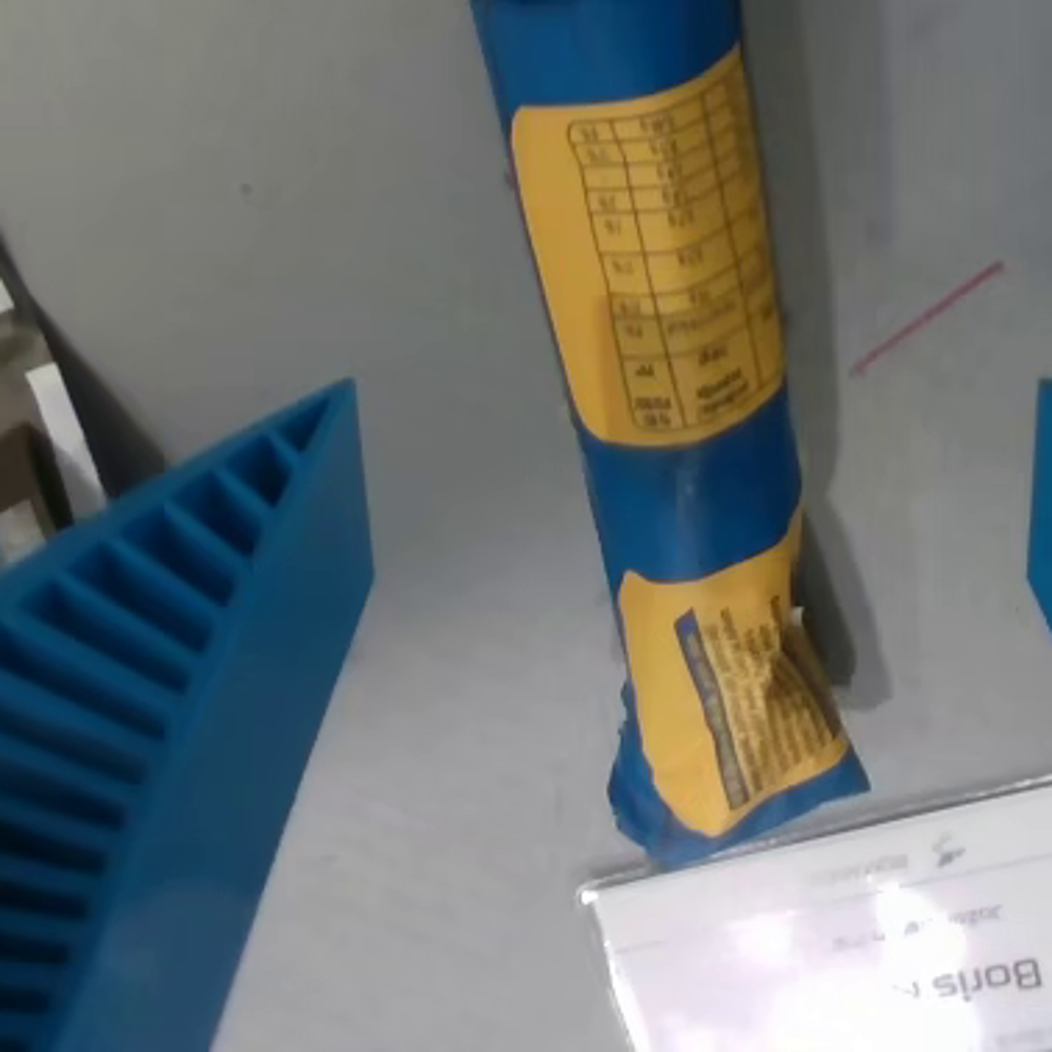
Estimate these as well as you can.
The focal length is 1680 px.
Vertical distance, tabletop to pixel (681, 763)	3.1 cm
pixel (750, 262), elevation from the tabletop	2.7 cm
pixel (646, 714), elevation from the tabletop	2.8 cm
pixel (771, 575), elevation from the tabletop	2.9 cm
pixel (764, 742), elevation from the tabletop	3.0 cm
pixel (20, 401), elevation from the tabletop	0.0 cm
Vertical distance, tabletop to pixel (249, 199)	0.0 cm
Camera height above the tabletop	24.2 cm
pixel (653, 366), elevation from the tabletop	3.2 cm
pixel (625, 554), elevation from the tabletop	2.7 cm
